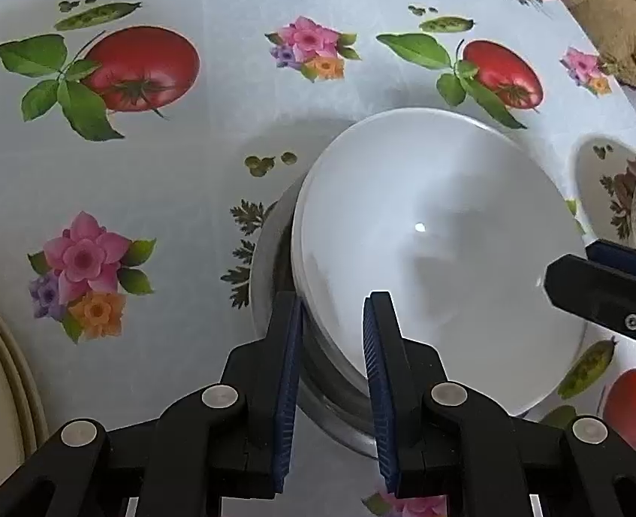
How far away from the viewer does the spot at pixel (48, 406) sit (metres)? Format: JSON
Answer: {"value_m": 0.156}
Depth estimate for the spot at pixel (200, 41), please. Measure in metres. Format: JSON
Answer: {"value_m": 0.240}
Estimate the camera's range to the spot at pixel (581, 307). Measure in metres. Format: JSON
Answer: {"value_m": 0.132}
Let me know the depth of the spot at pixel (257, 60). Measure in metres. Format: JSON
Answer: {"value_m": 0.244}
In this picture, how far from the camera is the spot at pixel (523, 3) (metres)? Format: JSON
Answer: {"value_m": 0.345}
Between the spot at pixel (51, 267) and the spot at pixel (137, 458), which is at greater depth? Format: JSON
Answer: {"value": "spot at pixel (51, 267)"}
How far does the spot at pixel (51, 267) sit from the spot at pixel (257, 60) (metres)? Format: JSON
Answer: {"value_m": 0.158}
